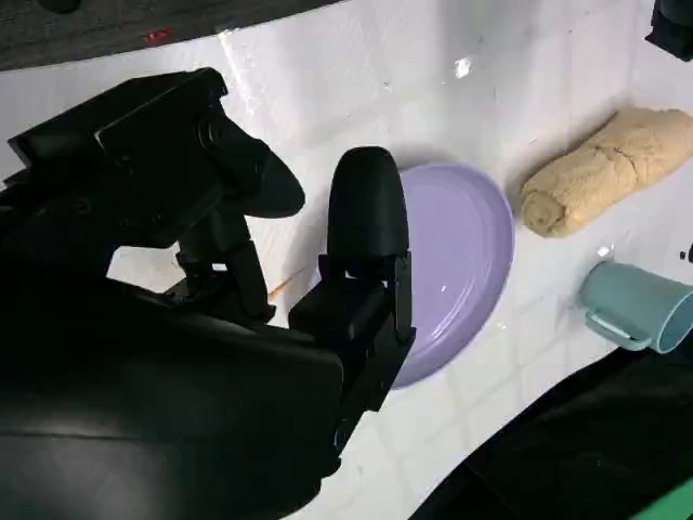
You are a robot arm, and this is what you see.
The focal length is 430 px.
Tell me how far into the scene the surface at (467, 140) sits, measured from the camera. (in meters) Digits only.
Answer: 0.351
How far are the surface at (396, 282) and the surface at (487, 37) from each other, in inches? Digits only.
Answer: 11.6
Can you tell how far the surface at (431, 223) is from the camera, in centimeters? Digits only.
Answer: 36.2
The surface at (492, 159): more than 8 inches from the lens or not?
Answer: Yes.
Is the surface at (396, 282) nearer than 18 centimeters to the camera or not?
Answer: Yes.
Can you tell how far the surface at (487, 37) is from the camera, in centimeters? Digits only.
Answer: 32.2
